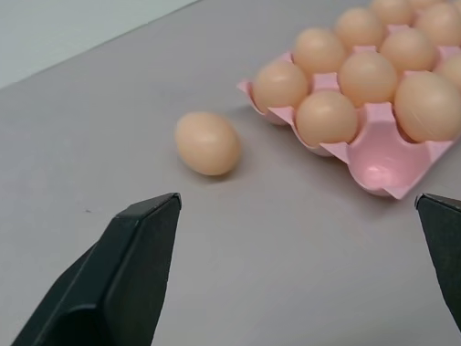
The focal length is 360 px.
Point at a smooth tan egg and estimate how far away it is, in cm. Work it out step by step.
Location: (326, 118)
Endpoints: (323, 91), (330, 142)
Size in pixels = √((330 − 323)² + (142 − 91)²) = 51 px
True size ≈ 3.2 cm
Distance = focal length × true size ÷ size in pixels = 360 × 3.2 ÷ 51 = 22.6 cm
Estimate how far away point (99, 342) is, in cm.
6.1
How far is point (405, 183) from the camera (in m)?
0.211
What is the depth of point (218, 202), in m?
0.210
